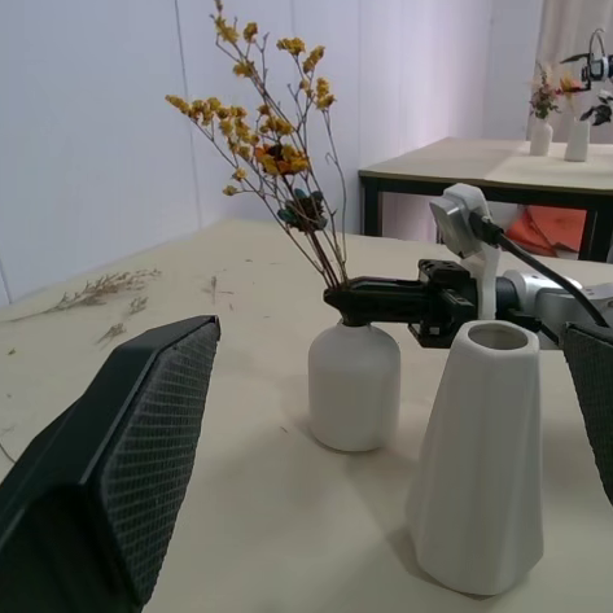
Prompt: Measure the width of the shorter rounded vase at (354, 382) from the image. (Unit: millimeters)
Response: My estimate is 67 millimeters.

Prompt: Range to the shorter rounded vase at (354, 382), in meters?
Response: It's 0.359 meters away.

